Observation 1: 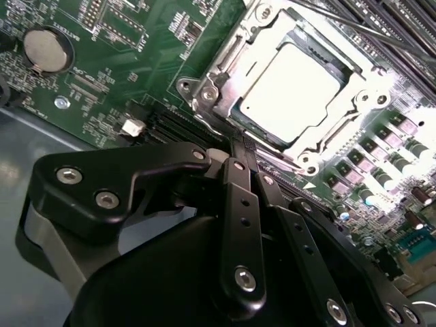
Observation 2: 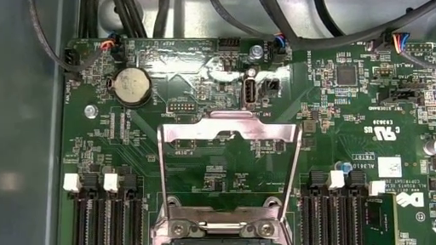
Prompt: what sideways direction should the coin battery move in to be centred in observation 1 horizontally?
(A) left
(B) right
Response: (B) right

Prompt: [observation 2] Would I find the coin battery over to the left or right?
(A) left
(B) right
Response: (A) left

